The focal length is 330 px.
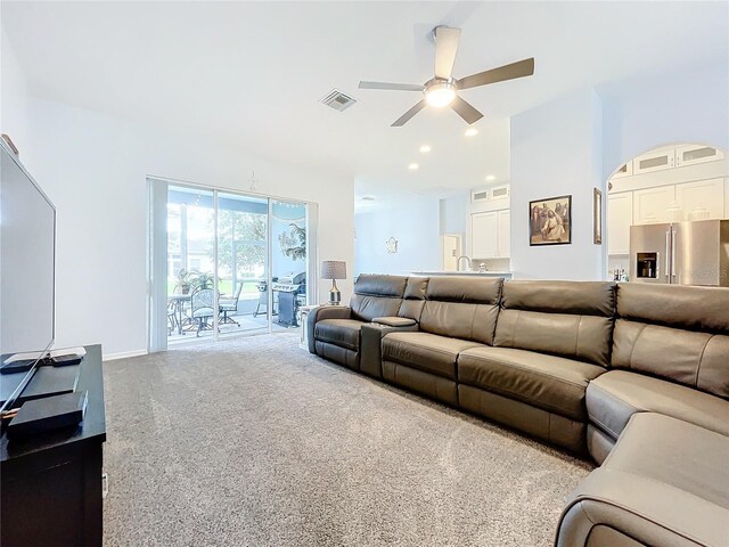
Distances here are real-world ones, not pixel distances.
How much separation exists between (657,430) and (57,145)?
5.55m

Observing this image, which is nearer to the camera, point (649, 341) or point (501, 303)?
point (649, 341)

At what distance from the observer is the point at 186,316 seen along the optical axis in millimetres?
4895

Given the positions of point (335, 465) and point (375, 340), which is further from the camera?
point (375, 340)

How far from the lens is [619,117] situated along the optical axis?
370cm

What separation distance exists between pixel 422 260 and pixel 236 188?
5335 millimetres

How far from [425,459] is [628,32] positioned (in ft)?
11.7

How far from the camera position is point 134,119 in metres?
4.07

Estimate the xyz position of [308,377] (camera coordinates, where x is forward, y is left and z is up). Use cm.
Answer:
(330, 56, -104)

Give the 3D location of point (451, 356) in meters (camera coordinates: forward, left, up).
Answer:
(2.49, -0.66, -0.62)

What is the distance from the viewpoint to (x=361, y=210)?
10.3m

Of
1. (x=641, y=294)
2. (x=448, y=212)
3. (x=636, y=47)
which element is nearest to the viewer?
(x=641, y=294)

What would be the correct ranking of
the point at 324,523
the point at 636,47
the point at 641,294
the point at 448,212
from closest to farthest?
the point at 324,523 < the point at 641,294 < the point at 636,47 < the point at 448,212

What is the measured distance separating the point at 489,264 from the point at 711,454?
22.5 ft

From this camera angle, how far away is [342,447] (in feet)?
6.59

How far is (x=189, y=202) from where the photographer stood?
488 cm

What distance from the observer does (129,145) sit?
4.15m

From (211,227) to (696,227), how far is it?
249 inches

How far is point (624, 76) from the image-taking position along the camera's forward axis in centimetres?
328

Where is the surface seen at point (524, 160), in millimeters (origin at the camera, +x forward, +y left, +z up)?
(4016, -1947, 1379)

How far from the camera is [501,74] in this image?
2537mm

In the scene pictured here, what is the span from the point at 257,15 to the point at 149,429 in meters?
3.03
